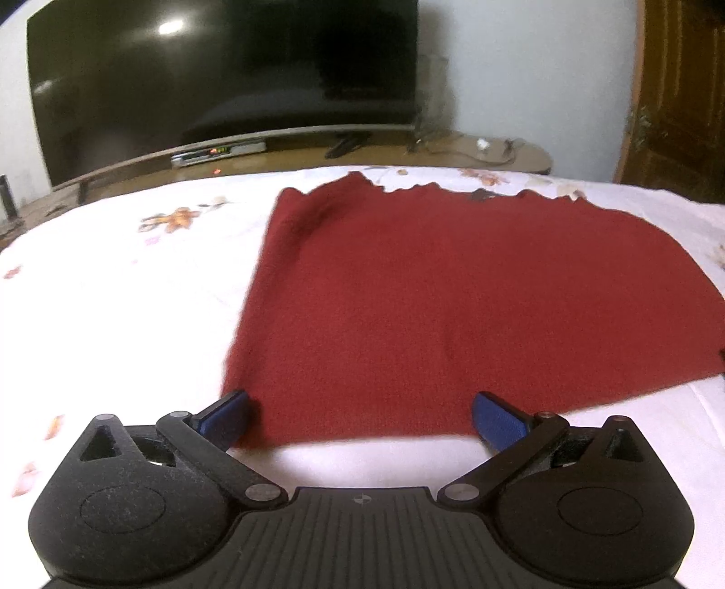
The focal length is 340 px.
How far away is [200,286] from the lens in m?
0.226

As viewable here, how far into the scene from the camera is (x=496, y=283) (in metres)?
0.216

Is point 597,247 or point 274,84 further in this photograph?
point 274,84

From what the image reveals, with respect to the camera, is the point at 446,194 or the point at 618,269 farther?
the point at 446,194

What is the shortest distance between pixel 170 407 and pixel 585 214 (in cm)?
41.2

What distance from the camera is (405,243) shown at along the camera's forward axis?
0.247 m

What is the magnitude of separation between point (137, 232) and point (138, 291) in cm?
11.8

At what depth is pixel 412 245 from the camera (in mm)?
246

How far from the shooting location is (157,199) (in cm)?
36.3

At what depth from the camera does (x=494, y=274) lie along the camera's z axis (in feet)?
0.730

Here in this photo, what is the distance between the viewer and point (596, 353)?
0.564ft

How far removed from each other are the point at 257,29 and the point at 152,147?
428 millimetres

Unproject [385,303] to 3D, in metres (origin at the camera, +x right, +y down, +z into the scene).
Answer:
(0.015, -0.005, 0.200)

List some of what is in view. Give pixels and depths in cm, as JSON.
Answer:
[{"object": "dark red knitted garment", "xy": [454, 308], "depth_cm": 19.8}, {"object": "large dark curved television", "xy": [217, 76], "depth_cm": 64.5}]

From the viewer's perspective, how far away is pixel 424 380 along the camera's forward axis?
161mm

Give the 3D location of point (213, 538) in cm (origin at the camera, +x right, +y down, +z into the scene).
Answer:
(-2.5, 3.9, 4.5)

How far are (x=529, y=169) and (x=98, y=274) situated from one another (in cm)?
91.6

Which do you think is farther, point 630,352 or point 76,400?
point 630,352
